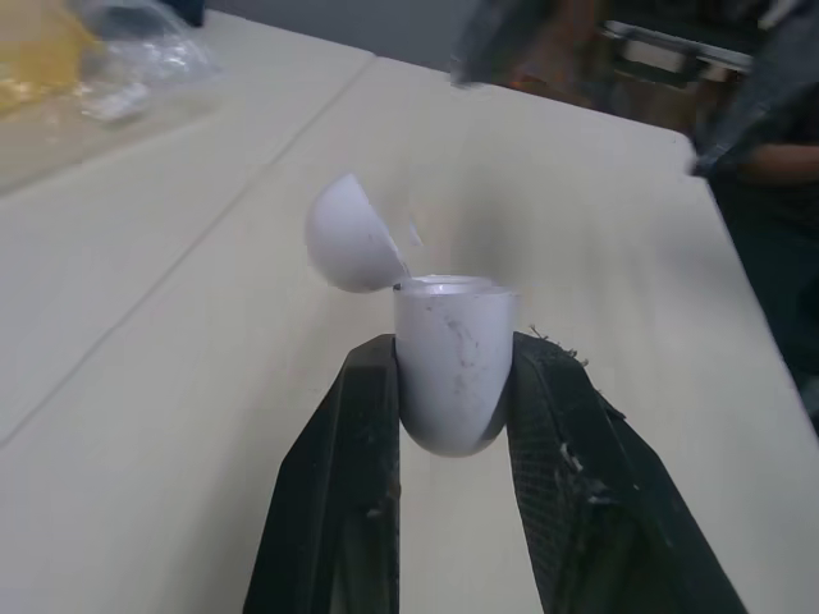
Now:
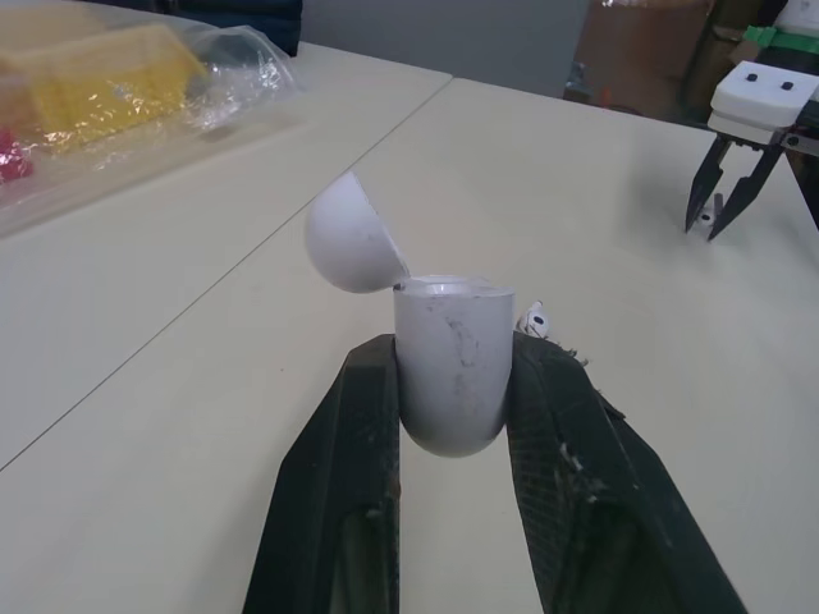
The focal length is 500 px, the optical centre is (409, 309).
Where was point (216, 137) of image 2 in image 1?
[121, 127]
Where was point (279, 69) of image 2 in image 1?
[189, 48]
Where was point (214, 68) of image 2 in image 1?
[110, 46]
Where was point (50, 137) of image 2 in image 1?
out of view
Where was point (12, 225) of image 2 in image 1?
out of view
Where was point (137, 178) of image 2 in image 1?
[31, 178]
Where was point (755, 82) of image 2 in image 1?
moved
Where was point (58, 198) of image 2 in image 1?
out of view
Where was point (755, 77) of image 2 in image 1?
moved
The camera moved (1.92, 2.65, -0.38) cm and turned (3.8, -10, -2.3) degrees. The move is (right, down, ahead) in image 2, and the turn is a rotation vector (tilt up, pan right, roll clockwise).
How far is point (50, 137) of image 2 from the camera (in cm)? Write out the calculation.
Match in image 1: out of view, so can't triangulate
Depth ≈ 35.6 cm
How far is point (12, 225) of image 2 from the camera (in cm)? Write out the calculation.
Match in image 1: out of view, so can't triangulate
Depth ≈ 31.8 cm
